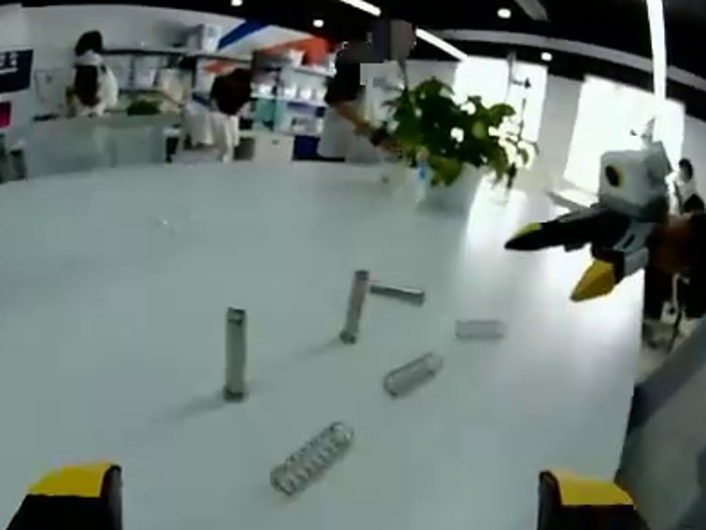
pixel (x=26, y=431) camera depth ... 14.0 cm.
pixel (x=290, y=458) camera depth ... 17.7 cm.
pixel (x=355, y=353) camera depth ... 28.5 cm.
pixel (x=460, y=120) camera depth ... 85.2 cm.
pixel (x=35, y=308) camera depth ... 24.7 cm.
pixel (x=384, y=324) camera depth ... 33.6 cm.
